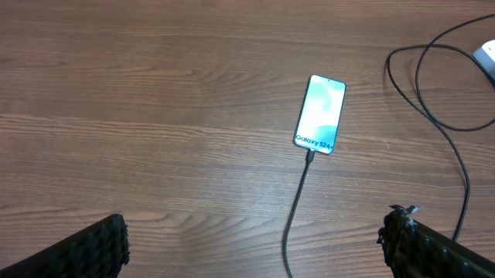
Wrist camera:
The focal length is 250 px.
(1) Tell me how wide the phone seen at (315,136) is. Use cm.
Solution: Approximately 7.5cm
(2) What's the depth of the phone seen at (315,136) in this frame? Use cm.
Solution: Approximately 47.4cm
